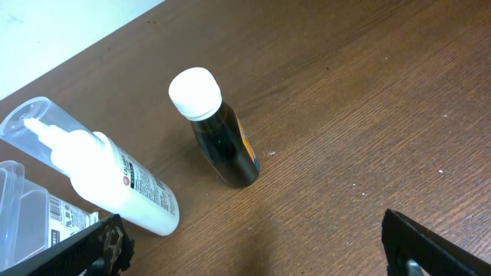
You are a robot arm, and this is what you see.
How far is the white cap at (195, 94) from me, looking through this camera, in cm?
Approx. 15.0 cm
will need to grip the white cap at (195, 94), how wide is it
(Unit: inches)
Approx. 1.1 in
